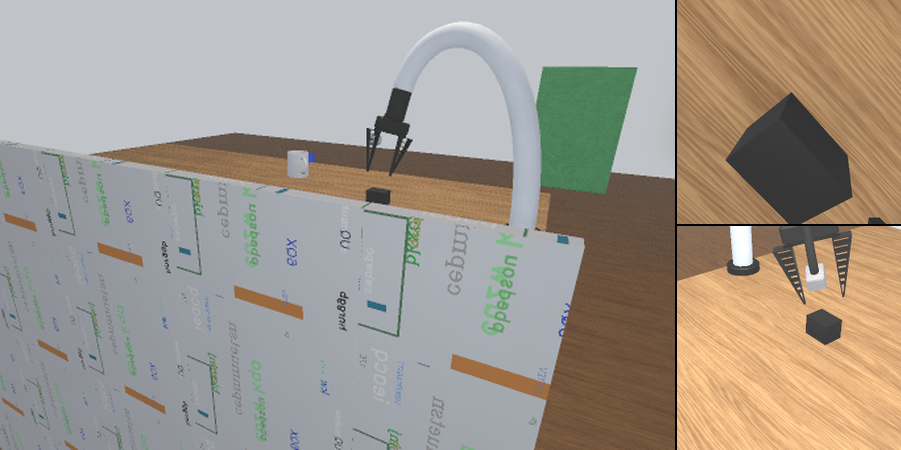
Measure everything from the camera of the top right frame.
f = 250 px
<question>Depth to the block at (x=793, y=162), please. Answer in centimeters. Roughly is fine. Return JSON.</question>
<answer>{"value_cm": 13}</answer>
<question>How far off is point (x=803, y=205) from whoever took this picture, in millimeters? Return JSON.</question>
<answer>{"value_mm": 140}</answer>
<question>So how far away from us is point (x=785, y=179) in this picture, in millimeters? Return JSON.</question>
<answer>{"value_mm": 135}</answer>
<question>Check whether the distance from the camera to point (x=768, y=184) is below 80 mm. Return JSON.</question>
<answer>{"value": false}</answer>
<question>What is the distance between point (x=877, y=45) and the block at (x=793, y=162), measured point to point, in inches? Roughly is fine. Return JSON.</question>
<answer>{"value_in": 3}</answer>
